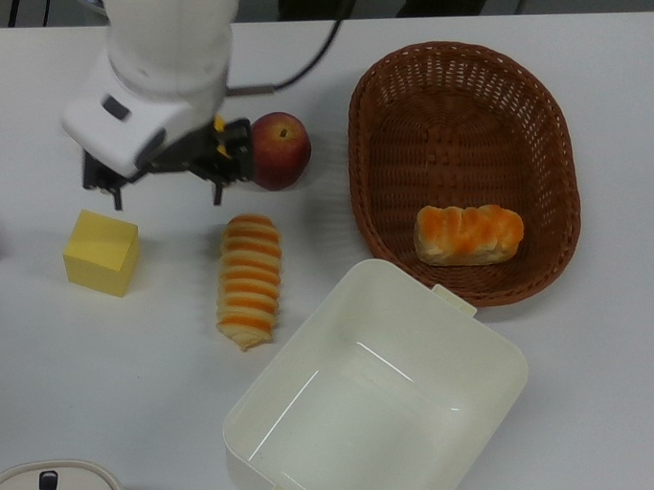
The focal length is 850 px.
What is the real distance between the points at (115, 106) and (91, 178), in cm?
14.8
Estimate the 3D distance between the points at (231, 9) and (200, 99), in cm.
7.5
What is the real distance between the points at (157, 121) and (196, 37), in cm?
7.0
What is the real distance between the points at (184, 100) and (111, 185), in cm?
17.3
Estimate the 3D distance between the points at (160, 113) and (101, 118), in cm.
4.2
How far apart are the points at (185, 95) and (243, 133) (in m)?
0.129
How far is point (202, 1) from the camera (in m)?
0.511
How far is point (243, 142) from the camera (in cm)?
70.5
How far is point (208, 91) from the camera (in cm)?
59.8
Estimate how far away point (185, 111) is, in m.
0.599
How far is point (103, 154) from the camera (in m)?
0.598
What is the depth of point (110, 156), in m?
0.595
